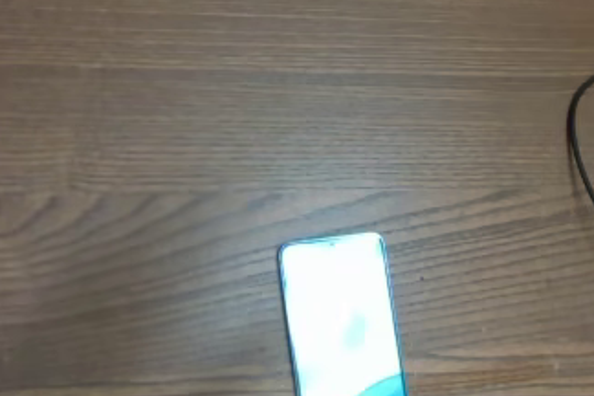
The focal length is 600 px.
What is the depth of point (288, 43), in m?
0.446
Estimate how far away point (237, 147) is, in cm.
42.3
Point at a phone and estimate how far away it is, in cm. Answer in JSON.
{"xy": [334, 268], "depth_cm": 41.7}
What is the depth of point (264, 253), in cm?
41.6
